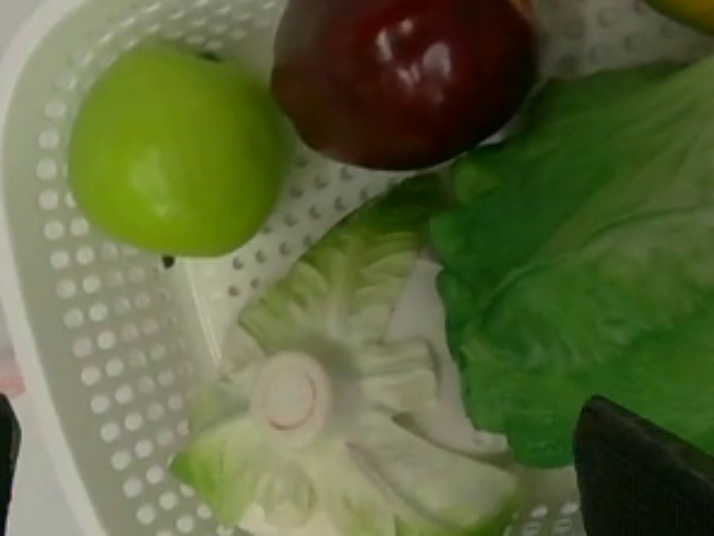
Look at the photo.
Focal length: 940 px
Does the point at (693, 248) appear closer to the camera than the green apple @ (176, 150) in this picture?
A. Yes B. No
A
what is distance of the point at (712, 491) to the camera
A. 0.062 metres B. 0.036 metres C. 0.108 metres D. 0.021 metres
C
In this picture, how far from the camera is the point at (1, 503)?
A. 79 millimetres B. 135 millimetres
B
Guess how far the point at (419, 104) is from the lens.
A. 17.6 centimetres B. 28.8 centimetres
B
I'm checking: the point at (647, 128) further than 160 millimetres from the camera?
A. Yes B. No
A
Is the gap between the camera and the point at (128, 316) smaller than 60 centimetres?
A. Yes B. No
A
